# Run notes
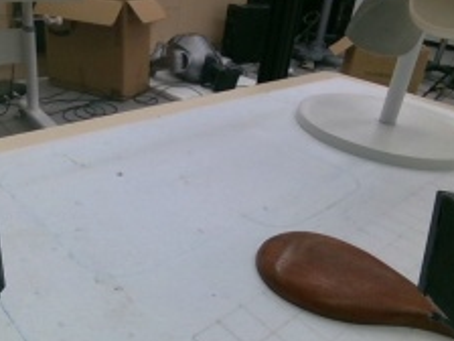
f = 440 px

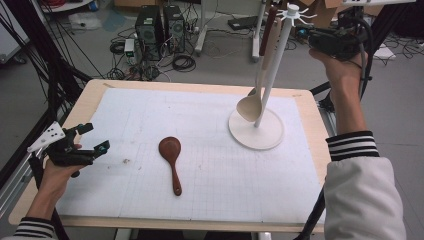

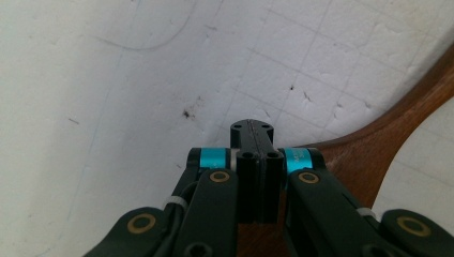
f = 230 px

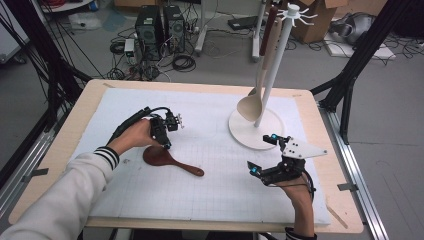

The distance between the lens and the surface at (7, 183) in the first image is 33.7 cm.
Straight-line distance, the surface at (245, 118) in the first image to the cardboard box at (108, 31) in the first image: 188.2 cm.
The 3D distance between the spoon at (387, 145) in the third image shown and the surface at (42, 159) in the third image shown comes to 16.7 cm.
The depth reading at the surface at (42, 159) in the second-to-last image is 12.0 cm.
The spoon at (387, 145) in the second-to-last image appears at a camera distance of 10.0 cm.
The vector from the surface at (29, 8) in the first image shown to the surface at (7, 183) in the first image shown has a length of 168.9 cm.
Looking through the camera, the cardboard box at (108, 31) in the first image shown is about 219.6 cm away.
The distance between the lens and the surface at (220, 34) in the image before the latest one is 10.8 cm.
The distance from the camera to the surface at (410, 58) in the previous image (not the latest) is 10.9 cm.
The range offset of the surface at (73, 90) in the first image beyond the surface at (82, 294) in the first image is 218.9 cm.
